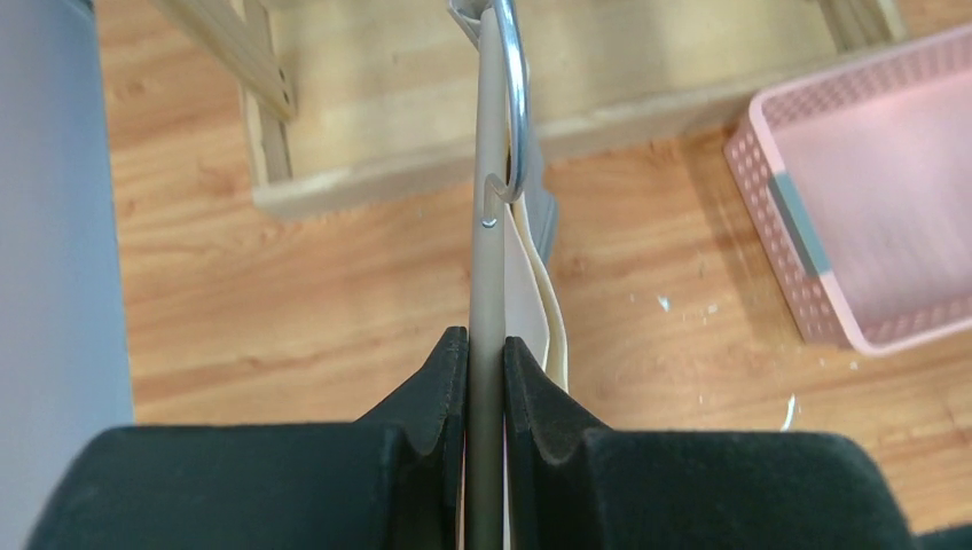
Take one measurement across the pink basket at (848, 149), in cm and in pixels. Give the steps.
Actual size ≈ 21.1 cm
Edge pixels: (841, 66), (929, 339)
Size in pixels = sqrt((929 - 841)^2 + (339 - 66)^2) = 287 px
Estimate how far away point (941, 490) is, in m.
0.397
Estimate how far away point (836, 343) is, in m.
0.371
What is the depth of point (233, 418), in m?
0.430
